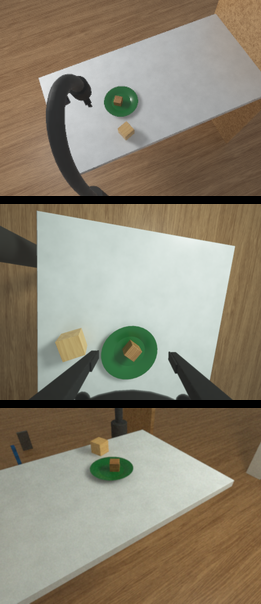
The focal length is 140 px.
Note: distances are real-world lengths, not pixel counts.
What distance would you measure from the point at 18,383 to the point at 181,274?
5.120ft

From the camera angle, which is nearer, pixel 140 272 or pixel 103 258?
pixel 103 258

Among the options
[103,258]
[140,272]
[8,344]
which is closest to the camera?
[103,258]

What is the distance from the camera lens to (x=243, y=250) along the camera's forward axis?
1449mm

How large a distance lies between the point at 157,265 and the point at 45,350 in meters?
0.38

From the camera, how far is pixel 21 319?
1151mm

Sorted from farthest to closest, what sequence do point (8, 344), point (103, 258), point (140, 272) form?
point (8, 344), point (140, 272), point (103, 258)

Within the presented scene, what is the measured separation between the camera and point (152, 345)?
0.43 meters

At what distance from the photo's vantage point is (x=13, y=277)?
1096 mm

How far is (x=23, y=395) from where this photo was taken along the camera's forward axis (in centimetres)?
124.9

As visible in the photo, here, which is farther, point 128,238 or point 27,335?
point 27,335

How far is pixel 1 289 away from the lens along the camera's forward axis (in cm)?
109.3

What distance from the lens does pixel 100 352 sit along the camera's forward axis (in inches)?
16.22

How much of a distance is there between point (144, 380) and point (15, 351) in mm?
1225

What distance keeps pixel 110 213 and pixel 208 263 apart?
3.318 ft

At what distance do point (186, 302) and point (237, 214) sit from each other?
152.5cm

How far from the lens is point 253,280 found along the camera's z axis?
5.025ft

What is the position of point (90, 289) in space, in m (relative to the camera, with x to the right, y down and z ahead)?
(-0.105, -0.034, 0.379)

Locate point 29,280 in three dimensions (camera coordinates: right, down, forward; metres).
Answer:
(-0.775, -0.166, 1.119)

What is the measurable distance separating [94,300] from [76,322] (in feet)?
0.25

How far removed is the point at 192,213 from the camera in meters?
1.28

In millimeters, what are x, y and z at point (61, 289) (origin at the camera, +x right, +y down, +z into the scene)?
(-173, -32, 365)
